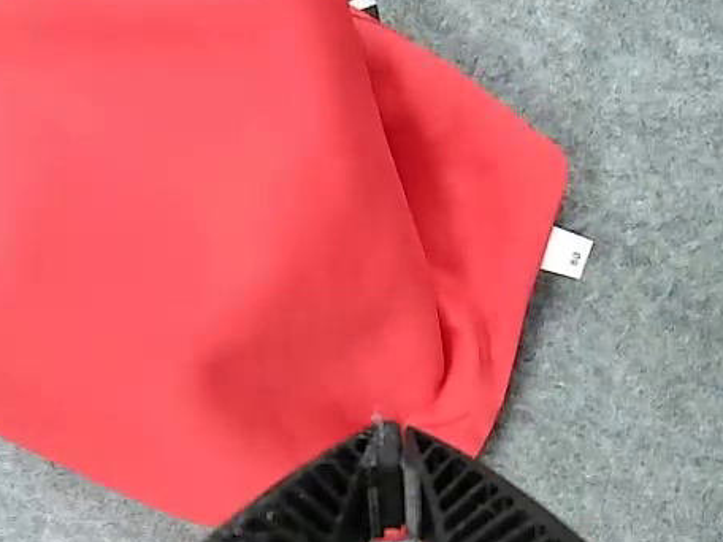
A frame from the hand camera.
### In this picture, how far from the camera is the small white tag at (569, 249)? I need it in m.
0.247 metres

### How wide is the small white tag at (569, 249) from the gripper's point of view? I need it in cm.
1.5 centimetres

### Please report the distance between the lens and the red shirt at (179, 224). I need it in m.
0.186 metres

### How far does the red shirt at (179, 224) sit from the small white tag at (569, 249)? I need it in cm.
12.8 centimetres

